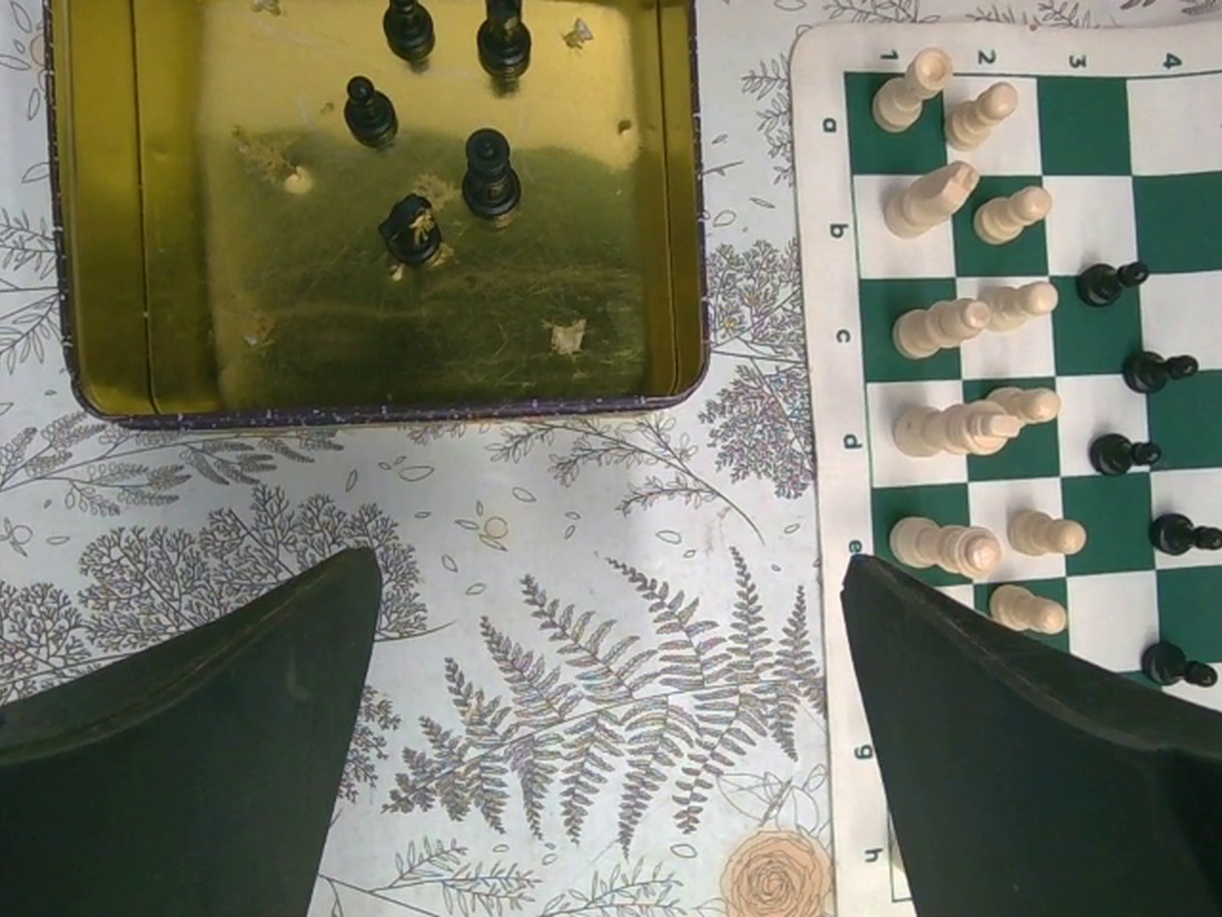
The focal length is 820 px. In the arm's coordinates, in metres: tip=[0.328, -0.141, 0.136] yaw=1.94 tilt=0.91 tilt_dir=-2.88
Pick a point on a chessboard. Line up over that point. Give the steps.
Chessboard: at (1221, 142)
Where the gripper would land: (563, 534)
Offset right in the picture ≈ 0.247 m
Offset up in the picture ≈ 0.149 m
Picture right, in the arm's axes = (cos(yaw), sin(yaw)) = (cos(1.94), sin(1.94)) = (-0.361, 0.933)
Picture up, in the arm's axes = (-sin(yaw), cos(yaw)) = (-0.933, -0.361)
Move = offset right × picture right + offset up × picture up = 0.247 × (-0.361, 0.933) + 0.149 × (-0.933, -0.361) = (-0.228, 0.177) m
Target = tip + move = (0.328, -0.141) + (-0.228, 0.177) = (0.100, 0.036) m
Length of the move = √((-0.228)² + 0.177²) = 0.289 m
Already lined up (within 0.02 m)? 0.289 ≥ 0.02, so no
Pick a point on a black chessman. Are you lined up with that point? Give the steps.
Black chessman: at (1102, 281)
Where the gripper would land: (563, 534)
Offset right in the picture ≈ 0.193 m
Offset up in the picture ≈ 0.092 m
Picture right, in the arm's axes = (cos(yaw), sin(yaw)) = (cos(1.94), sin(1.94)) = (-0.361, 0.933)
Picture up, in the arm's axes = (-sin(yaw), cos(yaw)) = (-0.933, -0.361)
Move = offset right × picture right + offset up × picture up = 0.193 × (-0.361, 0.933) + 0.092 × (-0.933, -0.361) = (-0.156, 0.147) m
Target = tip + move = (0.328, -0.141) + (-0.156, 0.147) = (0.172, 0.006) m
Length of the move = √((-0.156)² + 0.147²) = 0.214 m
Lined up (within 0.02 m)? 0.214 ≥ 0.02, so no
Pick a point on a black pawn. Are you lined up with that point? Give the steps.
Black pawn: at (1165, 663)
Where the gripper would land: (563, 534)
Offset right in the picture ≈ 0.222 m
Offset up in the picture ≈ -0.048 m
Picture right, in the arm's axes = (cos(yaw), sin(yaw)) = (cos(1.94), sin(1.94)) = (-0.361, 0.933)
Picture up, in the arm's axes = (-sin(yaw), cos(yaw)) = (-0.933, -0.361)
Move = offset right × picture right + offset up × picture up = 0.222 × (-0.361, 0.933) + (-0.048) × (-0.933, -0.361) = (-0.035, 0.224) m
Target = tip + move = (0.328, -0.141) + (-0.035, 0.224) = (0.293, 0.083) m
Length of the move = √((-0.035)² + 0.224²) = 0.227 m
Lined up (within 0.02 m)? 0.227 ≥ 0.02, so no
